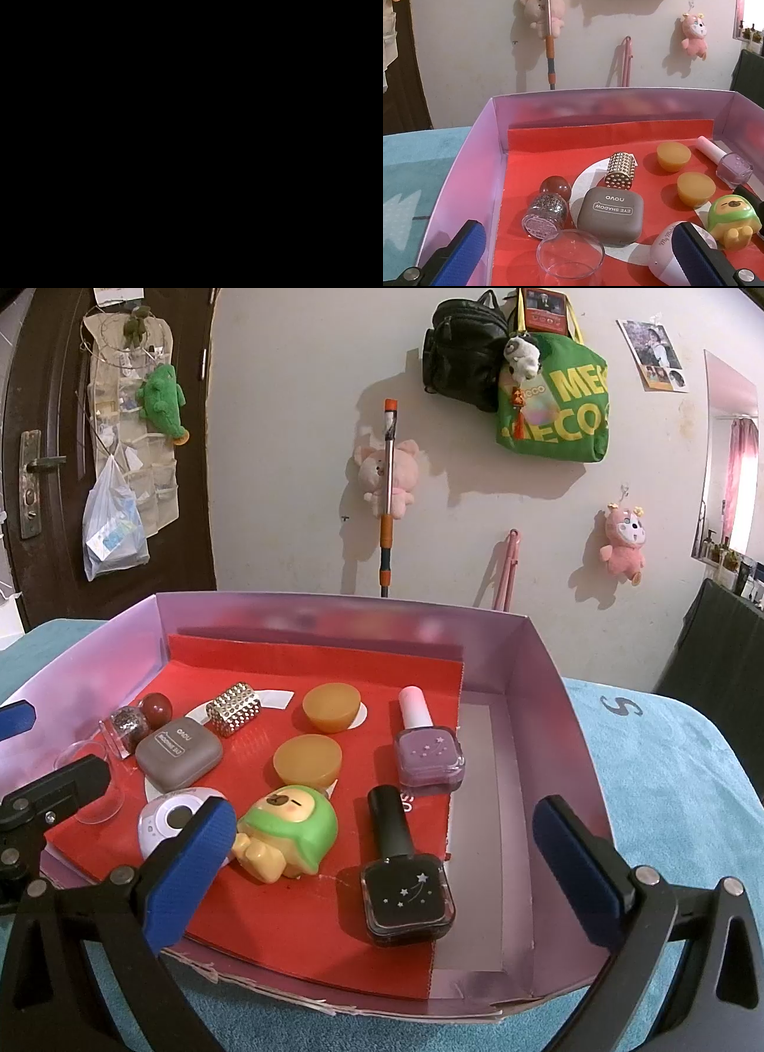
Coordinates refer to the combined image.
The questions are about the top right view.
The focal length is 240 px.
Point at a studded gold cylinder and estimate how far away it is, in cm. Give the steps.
Location: (620, 171)
Edge pixels: (607, 168), (634, 173)
Size in pixels = √((634 - 607)² + (173 - 168)²) = 27 px
Physical size ≈ 2.4 cm
Distance = focal length × physical size / size in pixels = 240 × 2.4 / 27 = 21.3 cm
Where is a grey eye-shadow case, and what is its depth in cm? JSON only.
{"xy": [610, 216], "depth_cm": 16.7}
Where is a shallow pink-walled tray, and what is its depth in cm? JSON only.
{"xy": [462, 181], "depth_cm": 14.4}
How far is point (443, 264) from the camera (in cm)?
7.1
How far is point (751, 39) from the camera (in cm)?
102.3
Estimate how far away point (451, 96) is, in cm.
109.0
